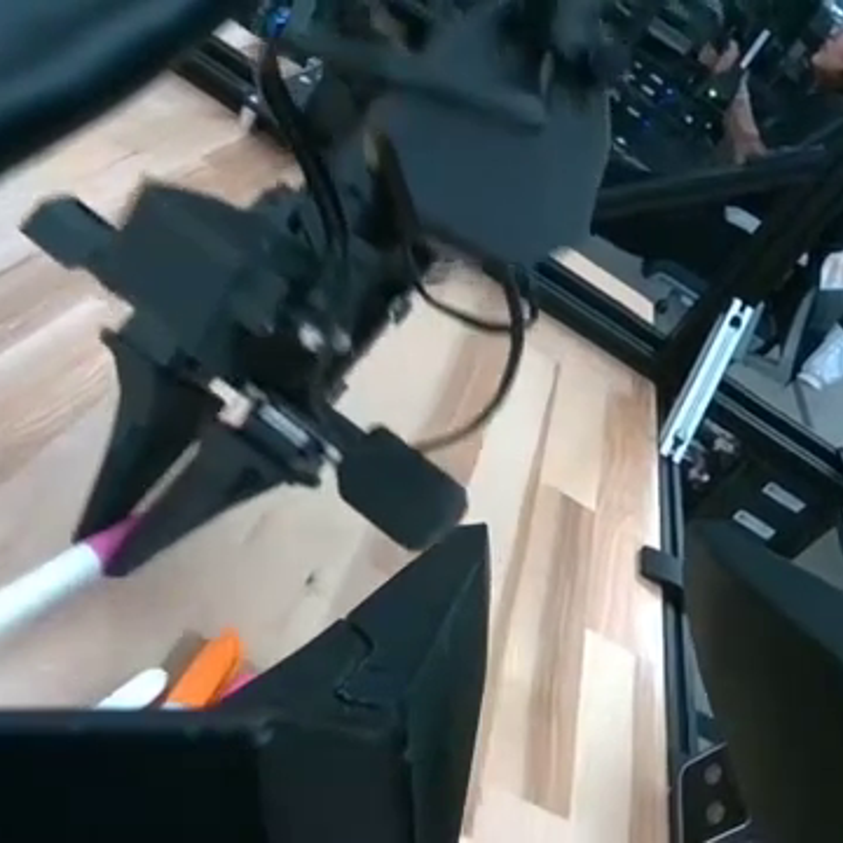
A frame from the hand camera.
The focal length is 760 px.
**if the hand moves 6 centimeters straight ahead, does it still fall short of the marker near [76, 565]
True or false?**
true

**Up-down offset from the TCP line to the marker near [76, 565], per the wrist camera, in centimetres? Roughly is fine.**
down by 8 centimeters

**left shift needed to align gripper with the marker near [76, 565]? True or false?**
true

